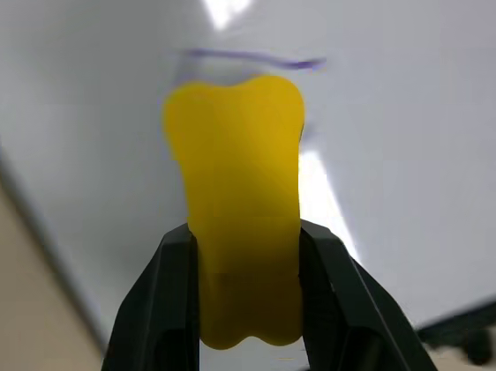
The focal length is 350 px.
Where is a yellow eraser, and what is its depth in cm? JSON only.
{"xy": [234, 136], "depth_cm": 7.9}
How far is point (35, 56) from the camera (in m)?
0.105
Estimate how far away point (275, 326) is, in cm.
8.1
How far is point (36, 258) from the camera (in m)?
0.121
